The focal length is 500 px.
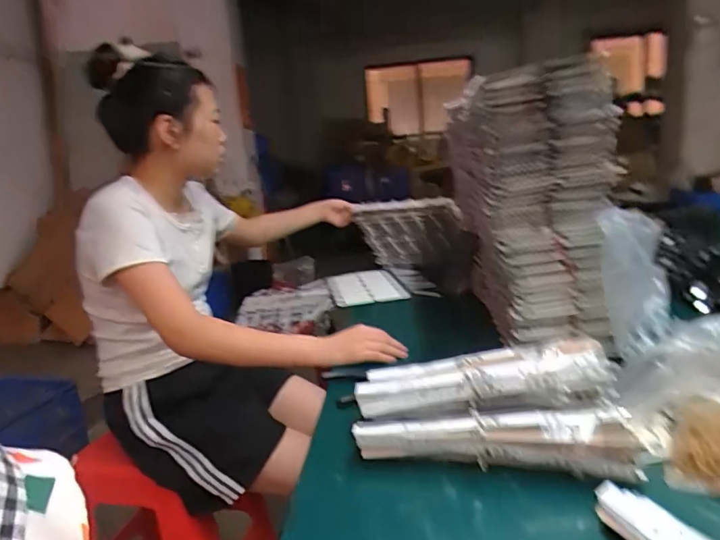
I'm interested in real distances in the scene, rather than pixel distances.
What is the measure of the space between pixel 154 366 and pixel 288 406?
0.289 metres

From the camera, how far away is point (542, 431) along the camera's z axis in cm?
51.1

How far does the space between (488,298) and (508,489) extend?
0.603 metres

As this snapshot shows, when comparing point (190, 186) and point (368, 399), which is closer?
point (368, 399)

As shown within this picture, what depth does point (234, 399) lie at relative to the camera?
3.399 feet

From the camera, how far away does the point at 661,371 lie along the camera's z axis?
62.8 centimetres

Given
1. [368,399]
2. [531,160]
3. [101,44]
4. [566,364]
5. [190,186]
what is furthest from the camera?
[190,186]

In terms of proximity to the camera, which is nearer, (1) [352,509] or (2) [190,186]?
(1) [352,509]

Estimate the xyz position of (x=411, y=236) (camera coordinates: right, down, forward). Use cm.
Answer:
(14.7, -9.5, 141.5)

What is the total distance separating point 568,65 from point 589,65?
2.9 centimetres

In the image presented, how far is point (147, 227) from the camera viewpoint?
88.8 centimetres

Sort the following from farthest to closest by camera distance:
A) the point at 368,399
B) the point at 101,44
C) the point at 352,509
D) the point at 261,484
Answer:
the point at 261,484
the point at 101,44
the point at 368,399
the point at 352,509

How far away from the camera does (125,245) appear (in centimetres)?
86.4

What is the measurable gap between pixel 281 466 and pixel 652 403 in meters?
0.702

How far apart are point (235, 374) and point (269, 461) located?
0.192m

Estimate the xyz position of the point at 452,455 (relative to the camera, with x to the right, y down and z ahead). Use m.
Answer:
(0.100, 0.202, 0.540)

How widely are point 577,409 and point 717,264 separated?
70.3cm

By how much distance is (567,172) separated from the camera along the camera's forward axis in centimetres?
76.3

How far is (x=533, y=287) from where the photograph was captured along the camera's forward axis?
0.801 metres

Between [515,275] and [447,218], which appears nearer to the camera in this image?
[515,275]

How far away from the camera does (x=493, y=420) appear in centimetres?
53.7

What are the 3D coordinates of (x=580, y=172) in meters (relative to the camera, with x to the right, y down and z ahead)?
(0.337, -0.149, 0.759)

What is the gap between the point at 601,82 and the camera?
71.7cm
